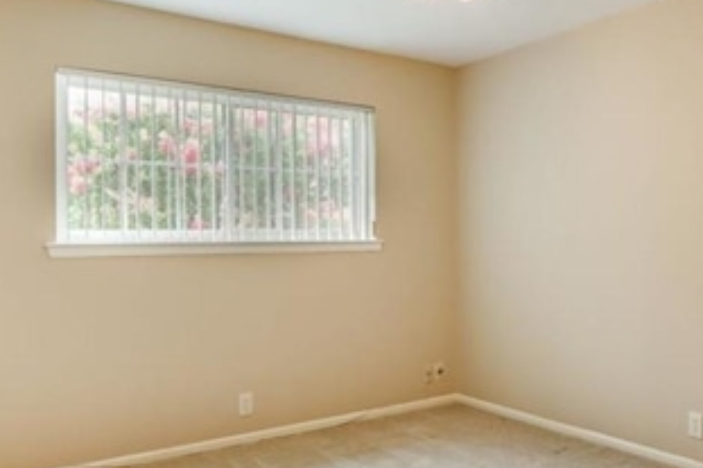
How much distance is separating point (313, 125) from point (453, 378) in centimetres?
200

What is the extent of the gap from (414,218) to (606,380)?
1731 mm

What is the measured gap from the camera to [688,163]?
3.26 m

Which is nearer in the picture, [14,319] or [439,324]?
[14,319]

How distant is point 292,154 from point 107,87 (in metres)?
1.05

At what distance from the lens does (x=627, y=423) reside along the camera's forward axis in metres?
3.62

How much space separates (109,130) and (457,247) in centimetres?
230

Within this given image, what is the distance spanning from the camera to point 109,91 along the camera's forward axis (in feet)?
13.0

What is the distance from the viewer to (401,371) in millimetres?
4750

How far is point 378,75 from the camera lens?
4.71 meters

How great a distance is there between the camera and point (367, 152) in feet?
15.4

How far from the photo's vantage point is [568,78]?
3.99m

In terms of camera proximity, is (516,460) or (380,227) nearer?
(516,460)

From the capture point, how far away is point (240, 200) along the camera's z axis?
4272 millimetres

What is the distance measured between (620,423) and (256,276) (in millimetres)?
2227

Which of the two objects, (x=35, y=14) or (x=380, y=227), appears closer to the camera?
(x=35, y=14)

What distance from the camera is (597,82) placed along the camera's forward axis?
3.78 meters

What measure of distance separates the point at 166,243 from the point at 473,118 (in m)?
2.13

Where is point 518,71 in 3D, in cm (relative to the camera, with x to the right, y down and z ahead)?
(107, -104, 438)

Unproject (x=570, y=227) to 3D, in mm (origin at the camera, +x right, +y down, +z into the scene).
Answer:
(1289, -39, 3974)

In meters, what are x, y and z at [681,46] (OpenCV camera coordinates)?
(1.65, -0.95, 3.29)
